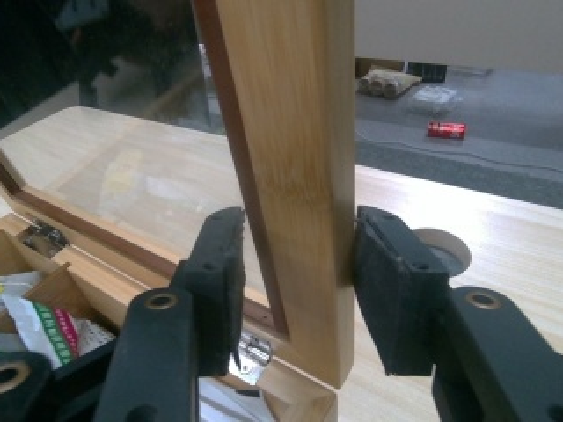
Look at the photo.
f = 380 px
Operator: which of point 553,203 and point 322,146 does the camera see from farther away
Robot: point 553,203
Operator: By what amount is point 526,268 deeper than point 51,324 in inches?
Robot: about 3.6 inches
Operator: Find the depth of point 438,350. Answer in inches.
Robot: about 2.9 inches
Operator: What's the straight distance from point 322,146 over to point 51,324 in inches?
Robot: about 6.4 inches
